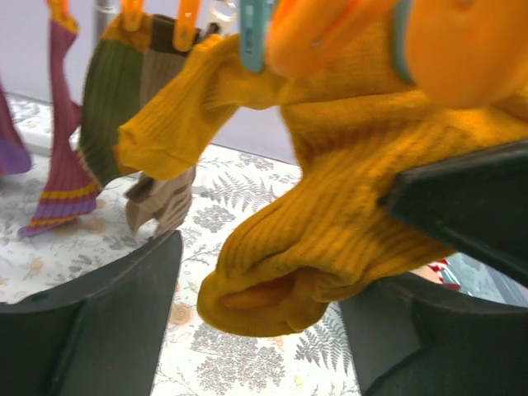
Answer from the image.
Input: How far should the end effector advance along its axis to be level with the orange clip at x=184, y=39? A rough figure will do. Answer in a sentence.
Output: The along-axis distance from the fingertips to the orange clip at x=184, y=39 works out to 0.16 metres.
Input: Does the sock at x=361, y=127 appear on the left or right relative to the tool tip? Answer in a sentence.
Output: With the gripper as reference, the sock at x=361, y=127 sits to the right.
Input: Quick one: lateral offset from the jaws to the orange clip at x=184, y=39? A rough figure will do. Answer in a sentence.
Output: Relative to the jaws, the side-to-side position of the orange clip at x=184, y=39 is 0.05 metres left.
